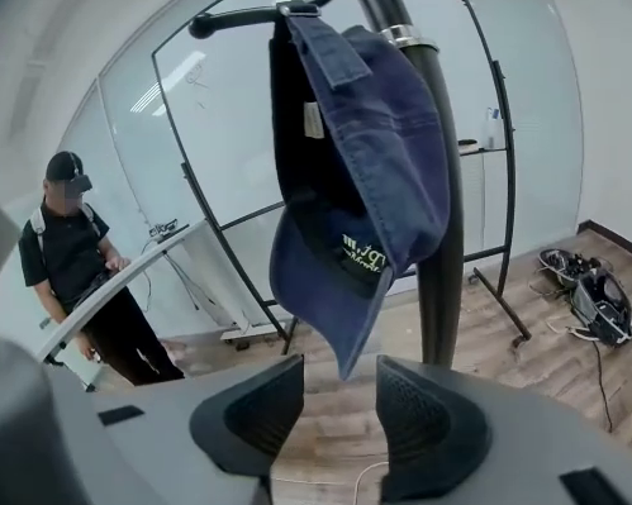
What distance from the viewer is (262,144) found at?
23.85 inches

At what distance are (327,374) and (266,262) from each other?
747 mm

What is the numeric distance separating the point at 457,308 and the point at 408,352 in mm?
847

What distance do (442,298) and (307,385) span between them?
960 millimetres

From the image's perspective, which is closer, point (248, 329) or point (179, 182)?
point (179, 182)

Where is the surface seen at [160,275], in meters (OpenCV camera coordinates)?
(-1.242, 0.162, 1.311)

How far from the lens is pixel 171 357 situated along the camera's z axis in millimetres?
1478

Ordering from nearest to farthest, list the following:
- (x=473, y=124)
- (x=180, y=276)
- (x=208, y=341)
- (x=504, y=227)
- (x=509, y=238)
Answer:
(x=473, y=124) → (x=509, y=238) → (x=504, y=227) → (x=180, y=276) → (x=208, y=341)

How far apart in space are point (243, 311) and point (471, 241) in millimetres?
1609

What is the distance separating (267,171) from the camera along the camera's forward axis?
648 mm

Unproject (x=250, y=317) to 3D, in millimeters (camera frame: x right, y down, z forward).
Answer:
(-518, 494, 1412)

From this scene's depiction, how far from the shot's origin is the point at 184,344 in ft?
5.186

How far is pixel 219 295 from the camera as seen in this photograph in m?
1.158

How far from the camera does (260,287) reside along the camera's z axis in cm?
130.8

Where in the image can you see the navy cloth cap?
(356, 186)

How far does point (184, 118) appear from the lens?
586 mm

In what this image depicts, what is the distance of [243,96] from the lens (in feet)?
1.748

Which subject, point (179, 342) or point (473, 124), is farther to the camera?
point (179, 342)
